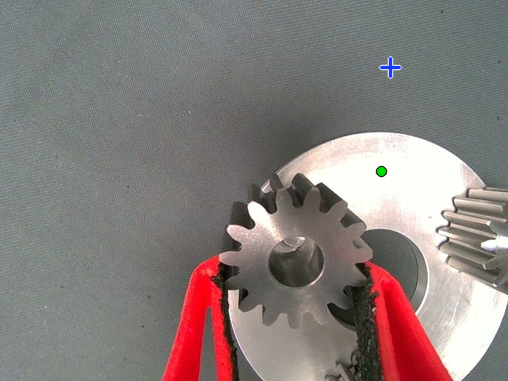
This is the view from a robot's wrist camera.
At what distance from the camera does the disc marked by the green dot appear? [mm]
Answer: 132
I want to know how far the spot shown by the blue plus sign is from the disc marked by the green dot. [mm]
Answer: 47
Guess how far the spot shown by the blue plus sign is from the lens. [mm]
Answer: 137
